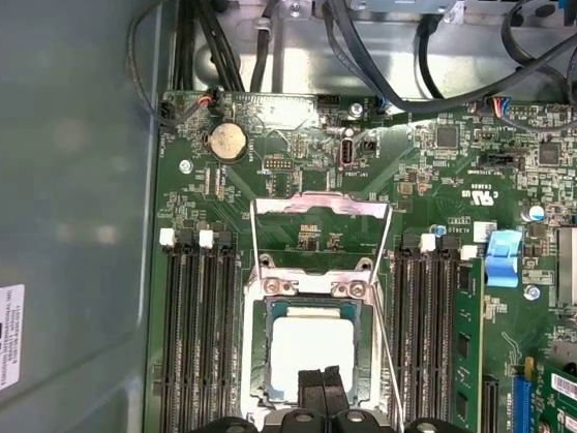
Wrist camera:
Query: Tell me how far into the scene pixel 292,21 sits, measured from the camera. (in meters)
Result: That's 0.250 meters.
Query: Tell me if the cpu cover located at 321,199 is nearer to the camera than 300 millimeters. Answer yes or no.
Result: yes
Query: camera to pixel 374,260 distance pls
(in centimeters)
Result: Approximately 22.2 centimeters.
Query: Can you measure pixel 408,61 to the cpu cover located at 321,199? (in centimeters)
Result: Close to 10.4 centimeters.
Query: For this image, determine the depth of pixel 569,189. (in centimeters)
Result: I'd estimate 22.6 centimeters.
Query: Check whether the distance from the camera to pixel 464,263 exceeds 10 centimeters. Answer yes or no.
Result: yes
